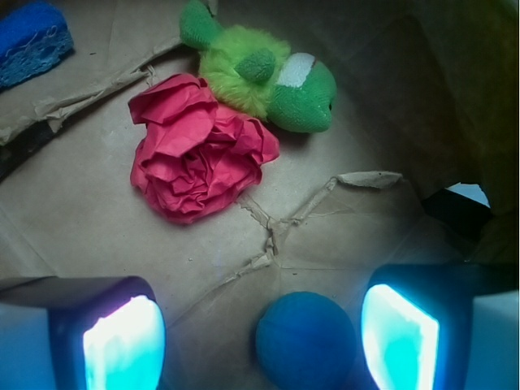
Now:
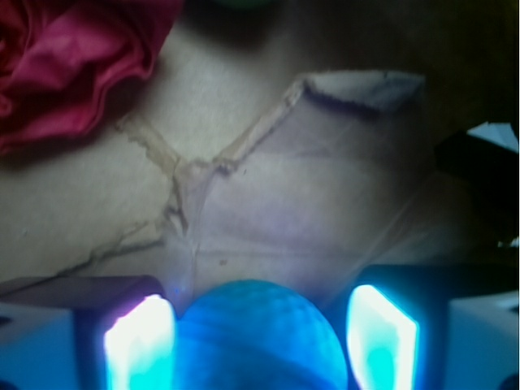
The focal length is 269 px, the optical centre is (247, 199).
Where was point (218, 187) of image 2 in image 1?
[292, 232]
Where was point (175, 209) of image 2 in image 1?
[271, 245]
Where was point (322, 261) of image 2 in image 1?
[353, 273]
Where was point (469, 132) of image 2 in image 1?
[448, 188]
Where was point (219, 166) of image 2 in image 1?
[293, 222]
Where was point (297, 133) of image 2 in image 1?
[334, 201]
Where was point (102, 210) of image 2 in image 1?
[230, 246]
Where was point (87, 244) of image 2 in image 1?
[223, 265]
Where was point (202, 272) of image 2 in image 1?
[284, 279]
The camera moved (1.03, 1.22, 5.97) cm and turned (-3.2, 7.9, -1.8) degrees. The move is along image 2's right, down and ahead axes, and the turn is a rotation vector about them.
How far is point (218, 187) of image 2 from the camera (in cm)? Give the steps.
Same point in image 1: (292, 232)
Lens distortion: small
With the camera's turn undone = (292, 232) rotated by (3.2, -7.9, 1.8) degrees = (254, 217)
Disparity in x = 254 − 218 = 36 px
Pixels from centre = 254 − 247 = 7 px
Depth = (focal length × move right − pixels from centre × move ahead) / disparity = (269 × 1.03 − 7 × 5.97) / 36 = (277.07 − 41.79) / 36 = 235.28 / 36 = 6.5 cm
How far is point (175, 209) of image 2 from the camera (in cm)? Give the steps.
Same point in image 1: (271, 245)
Lens distortion: small
With the camera's turn undone = (271, 245) rotated by (3.2, -7.9, 1.8) degrees = (233, 230)
Disparity in x = 233 − 175 = 58 px
Pixels from centre = 233 − 247 = -14 px
Depth = (focal length × move right − pixels from centre × move ahead) / disparity = (269 × 1.03 − (-14) × 5.97) / 58 = (277.07 − (-83.58)) / 58 = 360.65 / 58 = 6.2 cm
